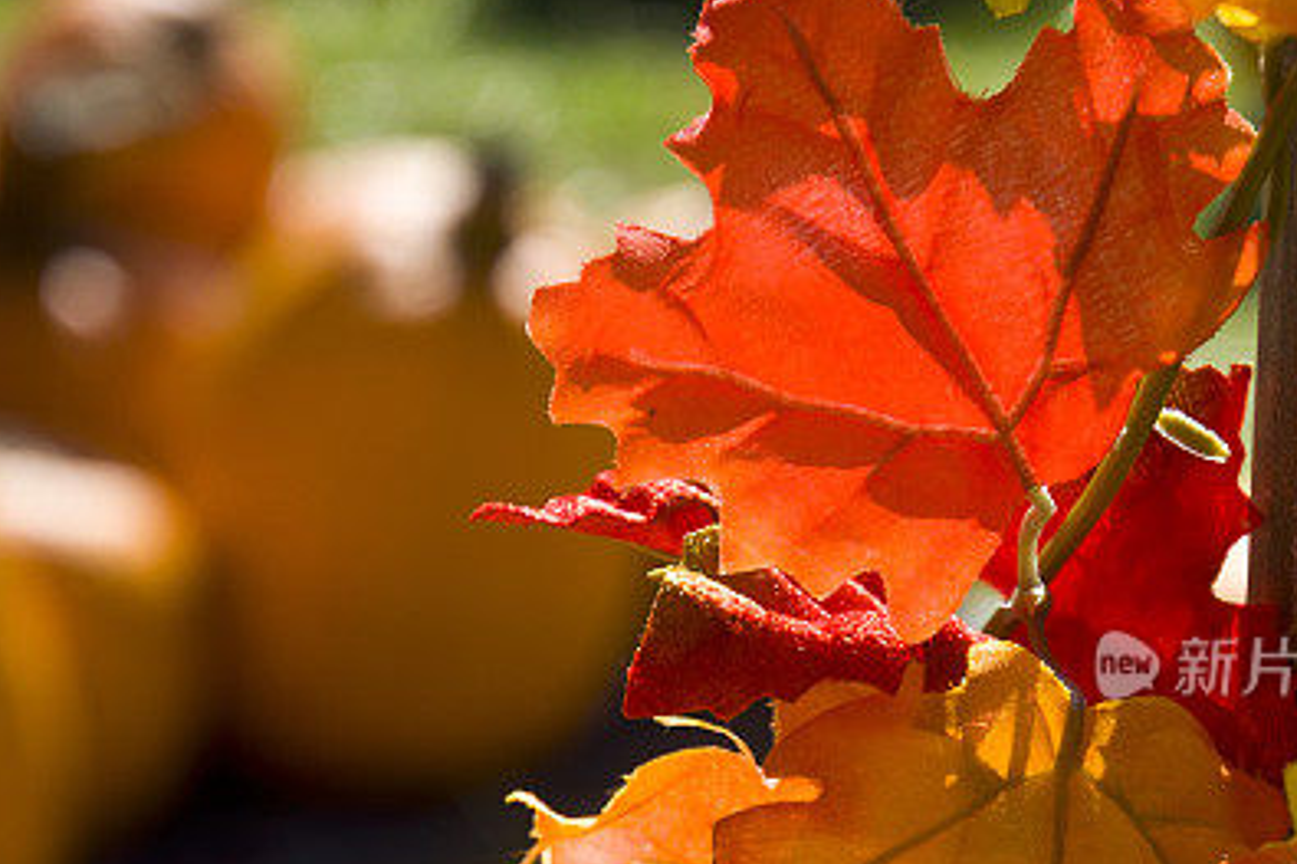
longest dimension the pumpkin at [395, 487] About 27cm.
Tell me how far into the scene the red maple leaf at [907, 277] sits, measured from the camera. 55cm from the camera.
